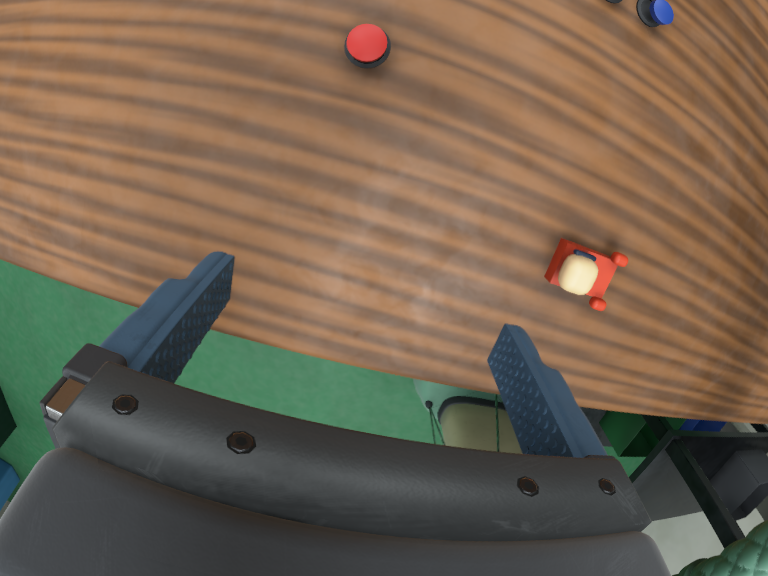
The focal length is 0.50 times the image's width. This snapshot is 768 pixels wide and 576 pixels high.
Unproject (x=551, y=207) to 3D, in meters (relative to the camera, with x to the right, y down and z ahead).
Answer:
(0.182, -0.088, 0.389)

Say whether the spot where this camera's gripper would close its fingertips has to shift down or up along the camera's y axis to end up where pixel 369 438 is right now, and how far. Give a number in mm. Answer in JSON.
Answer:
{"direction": "down", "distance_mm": 16}

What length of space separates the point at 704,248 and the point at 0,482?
174.56 inches

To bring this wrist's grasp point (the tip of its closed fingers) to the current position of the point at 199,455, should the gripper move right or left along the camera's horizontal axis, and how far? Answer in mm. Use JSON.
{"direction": "left", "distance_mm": 21}

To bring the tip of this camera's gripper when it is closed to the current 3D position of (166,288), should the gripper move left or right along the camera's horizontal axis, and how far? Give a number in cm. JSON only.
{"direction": "left", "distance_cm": 6.0}

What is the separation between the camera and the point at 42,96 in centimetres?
30.5

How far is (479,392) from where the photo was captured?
1.313m

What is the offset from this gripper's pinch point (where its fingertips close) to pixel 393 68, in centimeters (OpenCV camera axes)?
(1.5, -21.8, 17.5)

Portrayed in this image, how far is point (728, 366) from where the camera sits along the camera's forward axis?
1.676ft

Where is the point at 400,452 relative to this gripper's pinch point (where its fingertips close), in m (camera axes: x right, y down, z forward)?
(0.009, 0.019, -0.090)

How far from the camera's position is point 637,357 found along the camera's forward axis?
0.485m

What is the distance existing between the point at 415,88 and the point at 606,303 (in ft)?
1.144

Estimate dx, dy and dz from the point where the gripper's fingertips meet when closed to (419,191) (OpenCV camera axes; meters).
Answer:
(0.042, -0.107, 0.229)

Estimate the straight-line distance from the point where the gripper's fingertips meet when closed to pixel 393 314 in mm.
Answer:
291

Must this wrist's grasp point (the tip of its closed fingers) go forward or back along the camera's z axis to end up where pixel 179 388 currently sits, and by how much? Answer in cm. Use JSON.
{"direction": "back", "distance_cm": 9.3}

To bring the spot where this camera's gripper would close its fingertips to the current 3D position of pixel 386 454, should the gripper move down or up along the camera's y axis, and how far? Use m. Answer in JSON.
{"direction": "down", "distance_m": 0.019}

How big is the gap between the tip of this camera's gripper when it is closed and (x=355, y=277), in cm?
27.1

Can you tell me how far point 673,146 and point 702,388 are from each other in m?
0.464

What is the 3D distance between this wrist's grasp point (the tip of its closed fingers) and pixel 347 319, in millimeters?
295

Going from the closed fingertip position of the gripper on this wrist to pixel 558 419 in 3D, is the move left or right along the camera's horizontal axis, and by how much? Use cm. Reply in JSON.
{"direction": "right", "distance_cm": 5.8}
